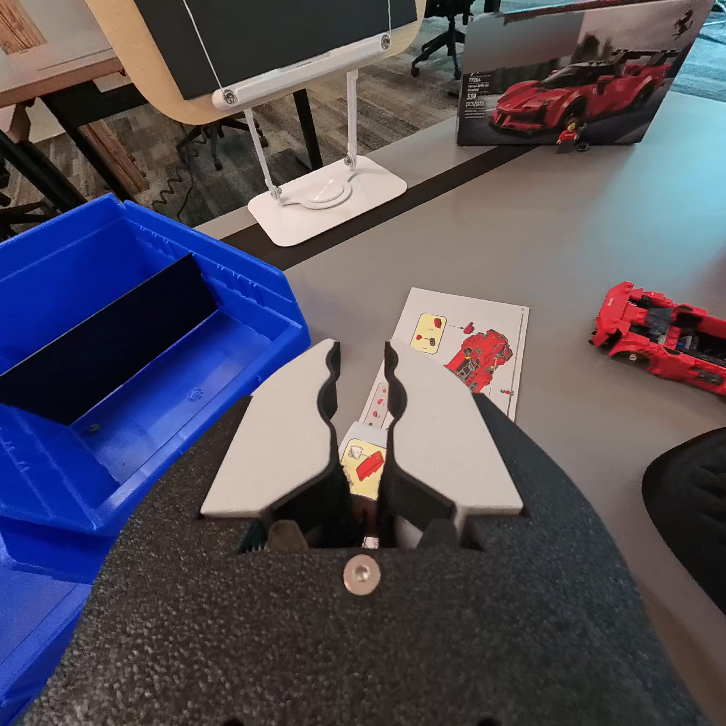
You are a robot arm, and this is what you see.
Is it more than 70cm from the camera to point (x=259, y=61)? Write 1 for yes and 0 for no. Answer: 0
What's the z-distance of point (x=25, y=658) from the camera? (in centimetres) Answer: 16.7cm
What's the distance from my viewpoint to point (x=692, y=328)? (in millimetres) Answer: 262mm
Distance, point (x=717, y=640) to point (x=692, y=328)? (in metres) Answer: 0.223m
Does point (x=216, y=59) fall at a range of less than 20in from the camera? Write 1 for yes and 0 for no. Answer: 1
